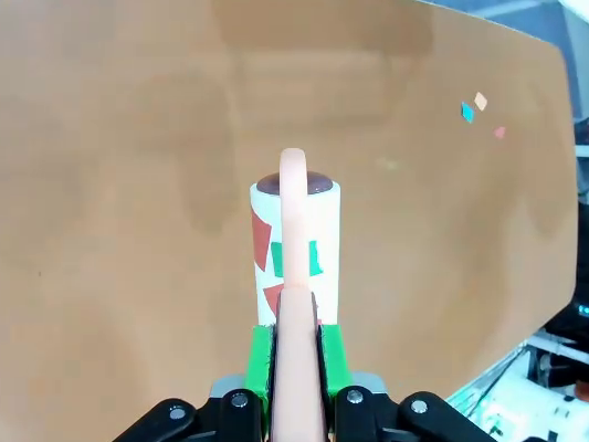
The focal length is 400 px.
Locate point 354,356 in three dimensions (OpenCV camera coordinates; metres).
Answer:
(0.071, 0.161, 0.456)

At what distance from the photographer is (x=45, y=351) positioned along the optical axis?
0.948 ft

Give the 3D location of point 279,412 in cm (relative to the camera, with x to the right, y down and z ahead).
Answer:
(-0.4, 5.5, 10.5)

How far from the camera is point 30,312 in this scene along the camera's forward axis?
11.12 inches

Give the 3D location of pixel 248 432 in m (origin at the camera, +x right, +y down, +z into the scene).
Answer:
(-0.011, 0.052, 0.089)

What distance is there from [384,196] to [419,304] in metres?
0.158

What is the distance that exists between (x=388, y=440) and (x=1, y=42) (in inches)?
15.00

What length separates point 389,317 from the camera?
18.90 inches

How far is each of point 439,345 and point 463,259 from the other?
0.130 metres

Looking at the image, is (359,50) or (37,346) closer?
(37,346)

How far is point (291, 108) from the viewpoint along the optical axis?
0.393 m

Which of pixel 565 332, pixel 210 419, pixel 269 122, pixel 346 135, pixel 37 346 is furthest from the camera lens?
pixel 565 332

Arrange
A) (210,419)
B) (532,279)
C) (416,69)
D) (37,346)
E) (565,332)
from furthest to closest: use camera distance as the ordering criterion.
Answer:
(565,332)
(532,279)
(416,69)
(37,346)
(210,419)

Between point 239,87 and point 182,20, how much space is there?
8.6 centimetres

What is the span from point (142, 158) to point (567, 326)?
252.3cm

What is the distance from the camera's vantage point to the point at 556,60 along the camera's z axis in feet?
2.272

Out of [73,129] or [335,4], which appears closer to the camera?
[73,129]

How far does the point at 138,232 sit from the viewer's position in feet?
1.077

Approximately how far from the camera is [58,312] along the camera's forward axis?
29.5cm

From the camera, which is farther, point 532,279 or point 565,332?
point 565,332

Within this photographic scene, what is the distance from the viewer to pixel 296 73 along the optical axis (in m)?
0.393

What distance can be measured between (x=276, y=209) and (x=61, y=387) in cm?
27.9

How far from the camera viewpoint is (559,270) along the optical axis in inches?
29.06
